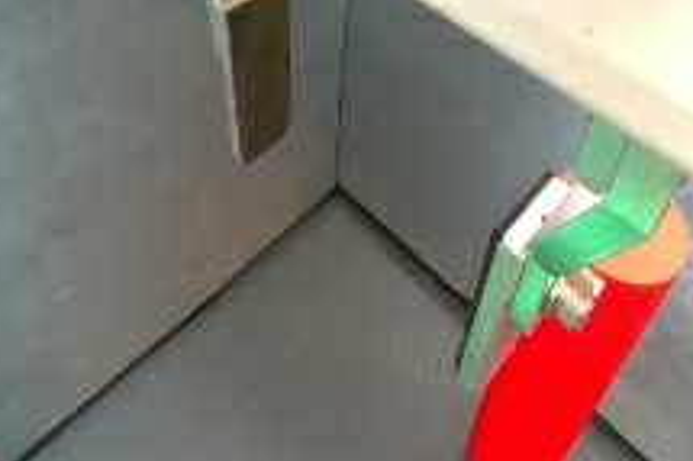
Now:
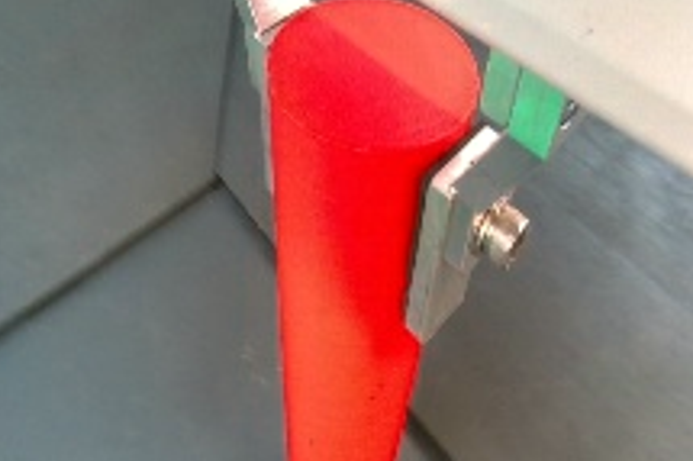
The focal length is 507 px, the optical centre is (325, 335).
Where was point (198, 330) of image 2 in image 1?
[345, 327]
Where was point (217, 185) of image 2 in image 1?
[335, 192]
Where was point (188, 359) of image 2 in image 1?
[342, 354]
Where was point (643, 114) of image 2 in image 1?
on the gripper
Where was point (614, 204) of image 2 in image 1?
out of view
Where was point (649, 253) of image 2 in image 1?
out of view
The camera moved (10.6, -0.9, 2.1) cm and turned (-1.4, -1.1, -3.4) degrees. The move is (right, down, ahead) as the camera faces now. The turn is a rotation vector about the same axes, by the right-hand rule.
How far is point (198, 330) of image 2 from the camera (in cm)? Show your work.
In image 1: (345, 327)
Lens distortion: small
Corrected for the turn = (345, 327) rotated by (1.4, 1.1, 3.4) degrees = (356, 316)
Disparity in x = 356 - 198 = 158 px
Pixels from centre = 356 - 325 = 31 px
Depth = (focal length * move right - pixels from centre * move ahead) / disparity = (507 * 10.6 - 31 * 2.1) / 158 = (5374.2 - 65.1) / 158 = 5309.1 / 158 = 33.6 cm
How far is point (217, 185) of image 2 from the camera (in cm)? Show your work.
In image 1: (335, 192)
Lens distortion: small, but non-square pixels can throw off triangulation
Depth by eye ≈ 39.6 cm
